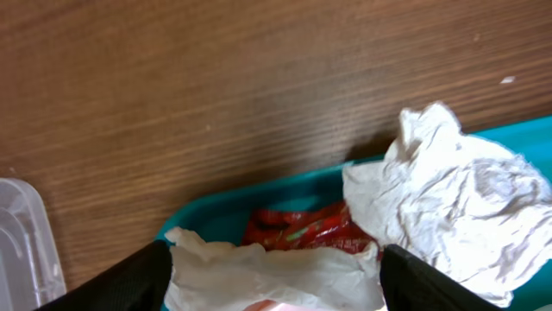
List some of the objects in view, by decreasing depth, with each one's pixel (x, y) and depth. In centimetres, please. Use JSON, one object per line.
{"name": "clear plastic container", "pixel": [31, 276], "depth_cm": 16.7}
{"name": "teal tray", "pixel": [225, 216], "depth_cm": 16.3}
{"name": "white crumpled tissue", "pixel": [473, 209], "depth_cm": 11.1}

